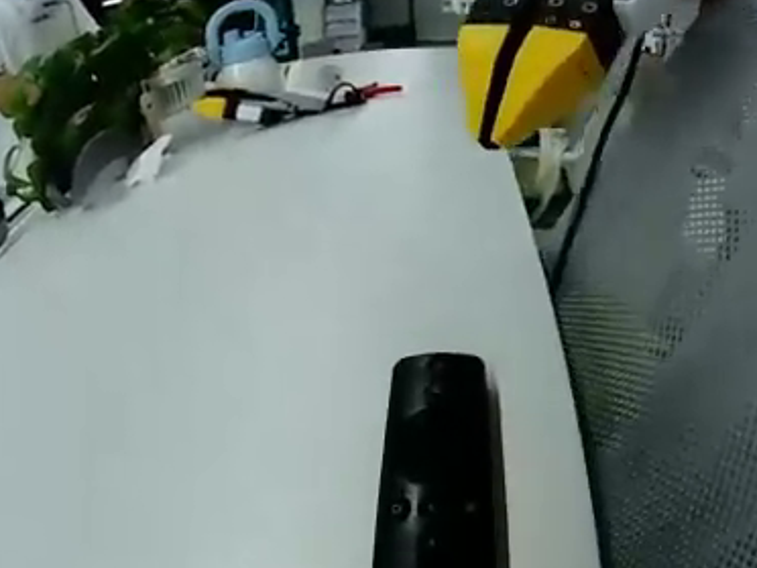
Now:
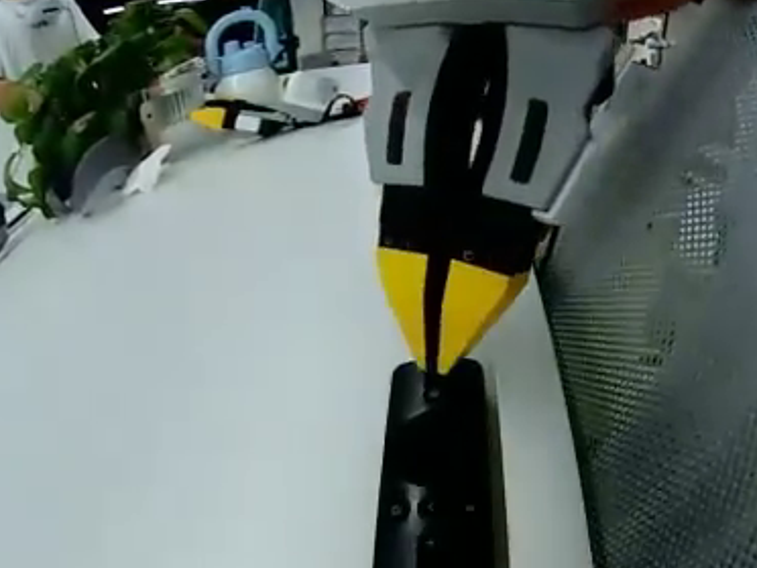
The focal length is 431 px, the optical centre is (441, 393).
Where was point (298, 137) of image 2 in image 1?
[300, 126]
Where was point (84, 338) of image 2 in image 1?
[86, 333]
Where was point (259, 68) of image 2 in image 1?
[260, 56]
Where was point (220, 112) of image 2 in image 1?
[221, 102]
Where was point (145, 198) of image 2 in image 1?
[147, 189]
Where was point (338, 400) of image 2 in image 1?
[342, 394]
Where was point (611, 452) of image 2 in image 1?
[618, 448]
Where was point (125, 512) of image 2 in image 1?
[129, 509]
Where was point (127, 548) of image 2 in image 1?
[131, 546]
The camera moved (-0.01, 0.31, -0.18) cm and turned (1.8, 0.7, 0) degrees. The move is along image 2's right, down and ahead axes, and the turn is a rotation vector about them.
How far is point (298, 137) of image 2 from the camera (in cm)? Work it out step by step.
In image 1: (300, 126)
Lens distortion: too large to triangulate
Depth ~ 46.1 cm
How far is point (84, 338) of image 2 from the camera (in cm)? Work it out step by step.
In image 1: (86, 333)
Lens distortion: too large to triangulate
Depth ~ 21.3 cm
